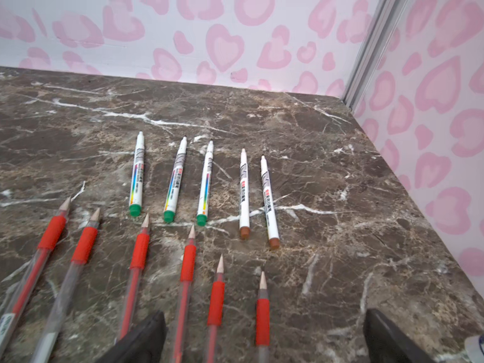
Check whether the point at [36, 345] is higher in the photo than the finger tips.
no

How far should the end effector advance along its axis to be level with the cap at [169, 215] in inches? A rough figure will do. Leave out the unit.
5

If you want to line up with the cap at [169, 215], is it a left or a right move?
left

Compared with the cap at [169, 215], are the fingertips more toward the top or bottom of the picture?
bottom

